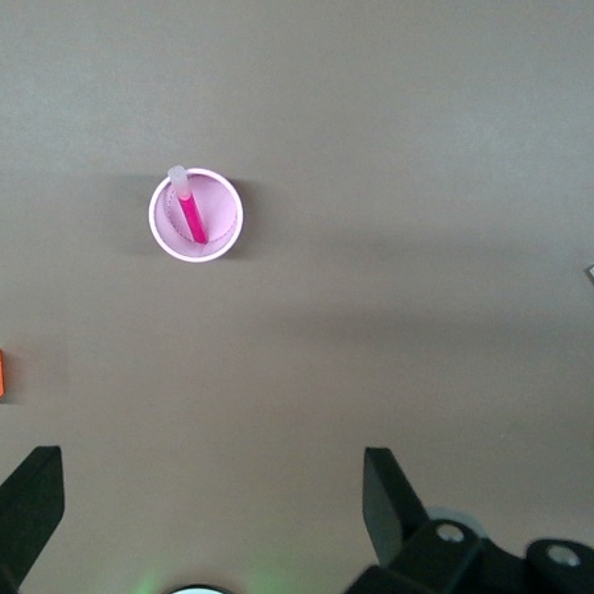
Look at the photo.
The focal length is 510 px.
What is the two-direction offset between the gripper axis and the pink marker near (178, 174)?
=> 0.051 meters left, 0.136 meters up.
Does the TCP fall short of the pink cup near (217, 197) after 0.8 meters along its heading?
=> No.
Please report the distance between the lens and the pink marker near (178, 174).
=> Roughly 0.469 meters.
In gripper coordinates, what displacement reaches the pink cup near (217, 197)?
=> 0.022 meters left, 0.124 meters up, 0.420 meters forward.
